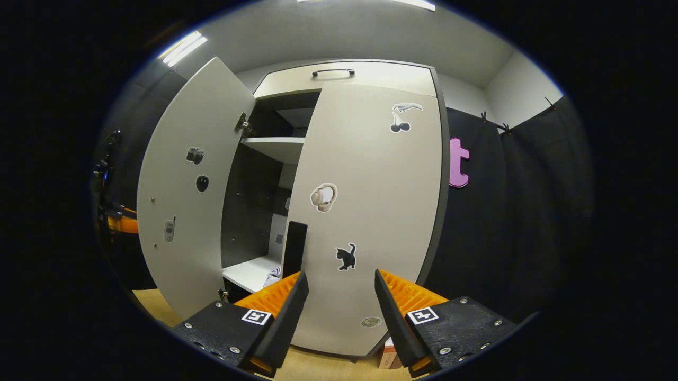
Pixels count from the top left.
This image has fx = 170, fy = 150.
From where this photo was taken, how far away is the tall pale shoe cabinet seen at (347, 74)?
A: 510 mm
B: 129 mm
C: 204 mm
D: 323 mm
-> D
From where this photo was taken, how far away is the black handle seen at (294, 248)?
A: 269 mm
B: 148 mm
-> A
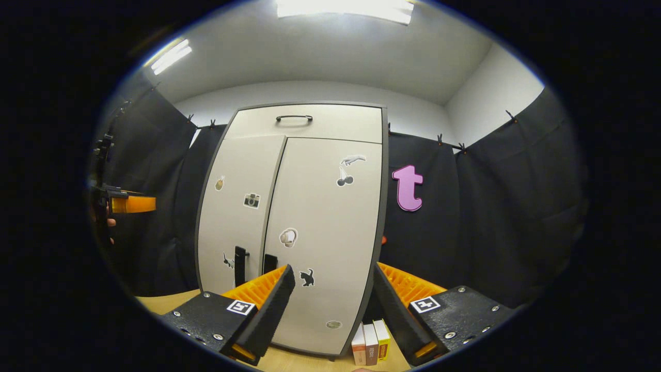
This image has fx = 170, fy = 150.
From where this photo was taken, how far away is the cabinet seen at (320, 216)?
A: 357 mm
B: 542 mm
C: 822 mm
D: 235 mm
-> A
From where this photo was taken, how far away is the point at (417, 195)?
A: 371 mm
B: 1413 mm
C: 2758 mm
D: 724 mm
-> D
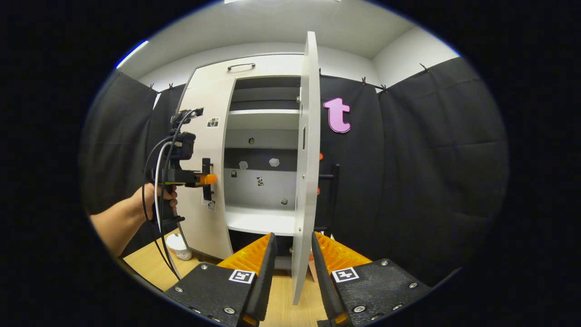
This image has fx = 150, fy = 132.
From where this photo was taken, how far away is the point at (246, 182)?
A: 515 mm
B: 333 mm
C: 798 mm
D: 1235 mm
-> A
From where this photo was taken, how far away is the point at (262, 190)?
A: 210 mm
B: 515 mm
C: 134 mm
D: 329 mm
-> B
